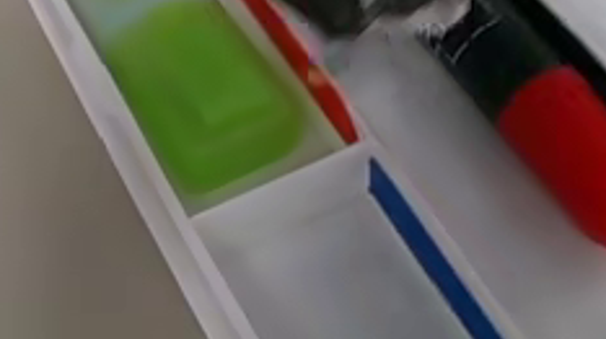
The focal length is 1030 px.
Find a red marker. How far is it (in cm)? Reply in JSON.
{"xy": [539, 102], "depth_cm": 17.6}
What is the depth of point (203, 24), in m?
0.190
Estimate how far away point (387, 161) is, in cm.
17.4
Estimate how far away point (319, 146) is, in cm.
18.0
